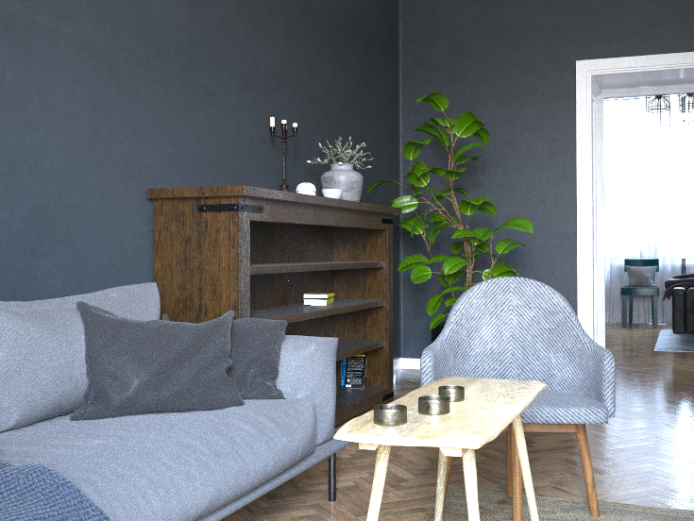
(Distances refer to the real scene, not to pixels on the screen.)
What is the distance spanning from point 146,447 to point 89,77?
1600 mm

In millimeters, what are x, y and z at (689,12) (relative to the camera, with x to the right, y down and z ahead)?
(2383, -1725, 5656)

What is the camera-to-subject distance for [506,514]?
286 cm

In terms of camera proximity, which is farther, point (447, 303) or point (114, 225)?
point (447, 303)

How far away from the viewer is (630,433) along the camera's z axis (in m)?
4.08

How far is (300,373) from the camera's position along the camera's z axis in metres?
2.96

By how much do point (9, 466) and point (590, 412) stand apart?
1.69 metres

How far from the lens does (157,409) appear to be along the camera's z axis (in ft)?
8.29

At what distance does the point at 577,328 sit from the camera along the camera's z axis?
2.91 meters

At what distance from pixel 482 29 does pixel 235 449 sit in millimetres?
4657

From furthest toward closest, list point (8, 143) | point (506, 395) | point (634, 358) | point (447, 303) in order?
1. point (634, 358)
2. point (447, 303)
3. point (8, 143)
4. point (506, 395)

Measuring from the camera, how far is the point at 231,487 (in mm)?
2257

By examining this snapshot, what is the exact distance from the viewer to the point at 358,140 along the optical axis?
569 cm

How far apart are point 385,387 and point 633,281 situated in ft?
18.9

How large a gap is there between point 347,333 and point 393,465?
167cm

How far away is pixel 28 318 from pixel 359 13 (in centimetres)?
389

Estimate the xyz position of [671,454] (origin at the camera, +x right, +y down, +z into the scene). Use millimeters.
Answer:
(1439, 861, 3649)

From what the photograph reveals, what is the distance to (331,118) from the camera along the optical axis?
528 cm

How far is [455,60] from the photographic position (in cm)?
631

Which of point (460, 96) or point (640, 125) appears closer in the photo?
point (460, 96)

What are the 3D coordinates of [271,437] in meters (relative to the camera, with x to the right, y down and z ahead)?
(-0.23, 0.53, 2.55)

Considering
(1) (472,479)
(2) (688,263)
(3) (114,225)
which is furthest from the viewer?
(2) (688,263)

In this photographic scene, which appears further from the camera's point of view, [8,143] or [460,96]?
[460,96]
